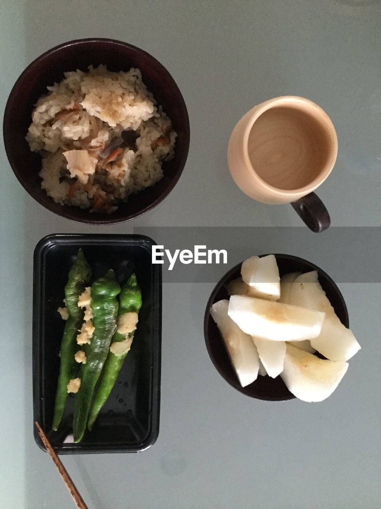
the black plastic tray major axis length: 16.9 cm.
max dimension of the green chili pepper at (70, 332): 14.0 cm.
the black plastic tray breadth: 9.9 cm.
